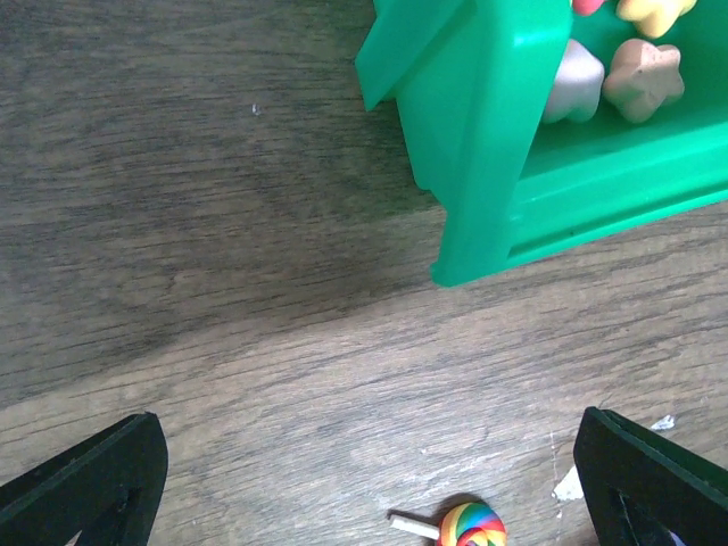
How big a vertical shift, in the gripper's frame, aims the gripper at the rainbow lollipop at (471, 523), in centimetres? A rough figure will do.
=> down 6 cm
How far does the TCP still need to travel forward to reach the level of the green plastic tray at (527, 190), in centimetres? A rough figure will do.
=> 2 cm
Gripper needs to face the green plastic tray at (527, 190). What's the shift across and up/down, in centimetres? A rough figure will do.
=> right 3 cm; up 5 cm
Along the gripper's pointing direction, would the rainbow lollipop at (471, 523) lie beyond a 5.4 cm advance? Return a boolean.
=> false
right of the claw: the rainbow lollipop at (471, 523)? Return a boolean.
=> true
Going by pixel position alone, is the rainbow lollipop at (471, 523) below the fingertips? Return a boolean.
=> true
